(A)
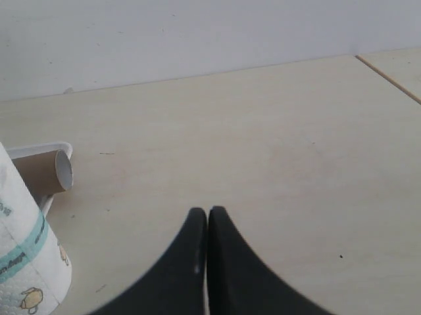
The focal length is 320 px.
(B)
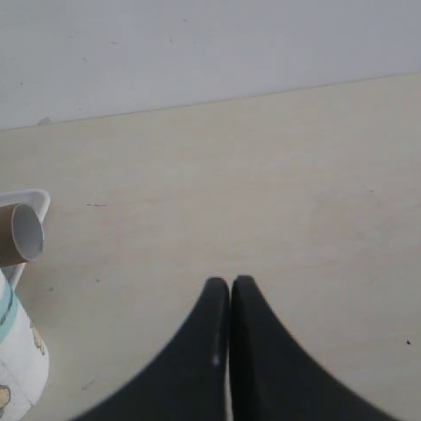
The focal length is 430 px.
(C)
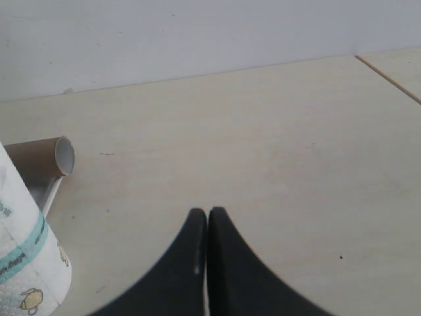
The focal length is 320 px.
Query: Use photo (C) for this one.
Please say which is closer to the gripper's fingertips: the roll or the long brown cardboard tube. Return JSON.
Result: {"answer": "roll"}
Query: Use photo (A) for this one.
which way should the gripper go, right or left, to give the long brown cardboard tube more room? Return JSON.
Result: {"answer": "right"}
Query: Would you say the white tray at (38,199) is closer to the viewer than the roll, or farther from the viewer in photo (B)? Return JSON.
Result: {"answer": "farther"}
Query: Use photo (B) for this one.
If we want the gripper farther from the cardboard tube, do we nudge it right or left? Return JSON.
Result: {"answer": "right"}
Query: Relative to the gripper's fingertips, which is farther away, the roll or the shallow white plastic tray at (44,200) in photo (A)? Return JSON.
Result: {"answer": "shallow white plastic tray"}
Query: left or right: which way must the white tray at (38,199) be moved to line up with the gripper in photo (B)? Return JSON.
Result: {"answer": "right"}
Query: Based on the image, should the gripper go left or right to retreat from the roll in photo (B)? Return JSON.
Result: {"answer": "right"}
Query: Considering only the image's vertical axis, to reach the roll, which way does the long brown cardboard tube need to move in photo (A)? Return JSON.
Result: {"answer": "down"}
